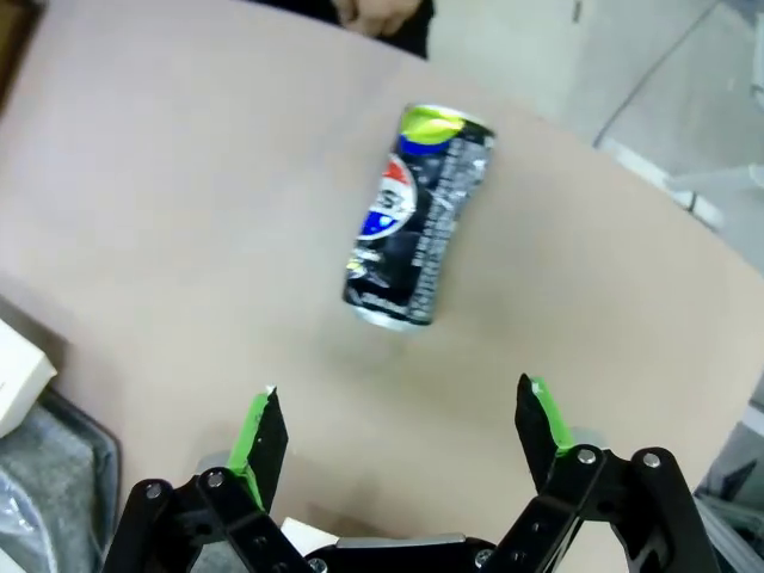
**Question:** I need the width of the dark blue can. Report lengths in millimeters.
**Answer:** 42 millimeters

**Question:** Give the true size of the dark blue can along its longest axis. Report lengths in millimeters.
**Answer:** I'd guess 111 millimeters.

